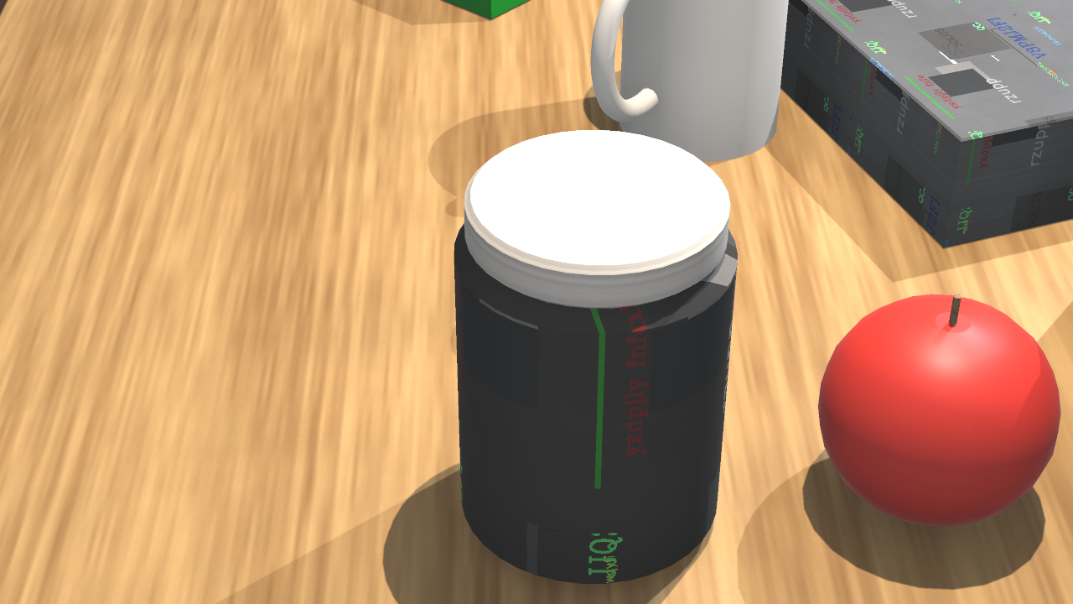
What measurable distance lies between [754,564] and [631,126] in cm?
27.4

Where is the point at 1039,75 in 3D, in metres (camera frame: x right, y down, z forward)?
(0.211, -0.095, 0.739)

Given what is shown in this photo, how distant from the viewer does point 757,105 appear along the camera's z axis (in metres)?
0.775

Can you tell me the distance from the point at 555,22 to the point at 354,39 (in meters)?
0.102

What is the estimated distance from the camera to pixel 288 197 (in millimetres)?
757

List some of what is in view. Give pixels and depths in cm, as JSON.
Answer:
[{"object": "jar", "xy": [593, 353], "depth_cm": 50.7}]

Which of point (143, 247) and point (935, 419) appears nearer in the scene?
point (935, 419)

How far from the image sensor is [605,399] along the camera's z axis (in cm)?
51.7

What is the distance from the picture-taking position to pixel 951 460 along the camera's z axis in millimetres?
548

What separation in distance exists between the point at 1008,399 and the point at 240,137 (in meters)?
0.390

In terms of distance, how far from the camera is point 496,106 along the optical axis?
0.822 meters

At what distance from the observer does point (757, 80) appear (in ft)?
2.515

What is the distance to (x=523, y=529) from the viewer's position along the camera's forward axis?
1.820 ft

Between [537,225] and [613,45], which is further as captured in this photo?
[613,45]

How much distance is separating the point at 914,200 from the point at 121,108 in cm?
36.3

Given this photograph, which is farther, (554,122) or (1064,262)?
(554,122)

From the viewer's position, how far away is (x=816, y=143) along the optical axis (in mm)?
795

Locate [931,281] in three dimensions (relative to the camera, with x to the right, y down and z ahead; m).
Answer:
(0.159, -0.008, 0.707)
